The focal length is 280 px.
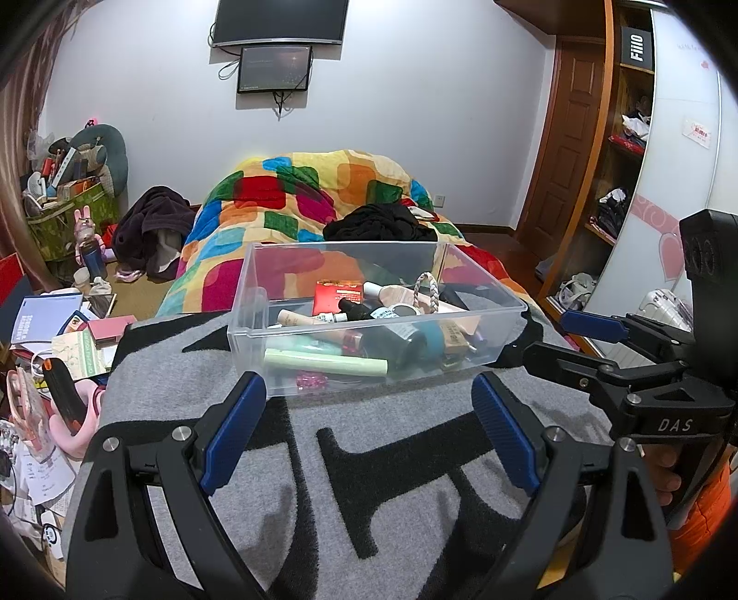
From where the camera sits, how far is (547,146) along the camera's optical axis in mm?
1763

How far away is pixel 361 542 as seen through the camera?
123 millimetres

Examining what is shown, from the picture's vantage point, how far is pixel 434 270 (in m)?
0.383

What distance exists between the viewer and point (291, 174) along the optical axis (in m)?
0.836

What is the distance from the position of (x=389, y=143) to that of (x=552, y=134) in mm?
1400

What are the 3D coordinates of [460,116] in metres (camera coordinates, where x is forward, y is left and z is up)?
(1.650, -0.650, 1.296)

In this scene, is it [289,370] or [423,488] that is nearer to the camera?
[423,488]

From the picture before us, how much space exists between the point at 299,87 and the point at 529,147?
1927mm

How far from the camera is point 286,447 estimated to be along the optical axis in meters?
0.177

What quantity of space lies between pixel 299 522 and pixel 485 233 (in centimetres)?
257.6

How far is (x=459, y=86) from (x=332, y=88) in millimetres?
885

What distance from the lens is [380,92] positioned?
1.419 metres

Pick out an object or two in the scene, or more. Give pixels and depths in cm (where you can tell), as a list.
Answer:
- clear plastic bin (258, 304)
- wardrobe (613, 153)
- green tube (325, 363): 20.7 cm
- cream tube (300, 318): 26.3 cm
- colourful quilt (295, 194): 80.3 cm

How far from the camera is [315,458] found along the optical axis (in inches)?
6.85

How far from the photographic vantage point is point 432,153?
1.803 m

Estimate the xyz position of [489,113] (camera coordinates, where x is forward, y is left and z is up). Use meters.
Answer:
(1.670, -0.903, 1.395)

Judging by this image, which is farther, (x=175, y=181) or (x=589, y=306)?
(x=175, y=181)
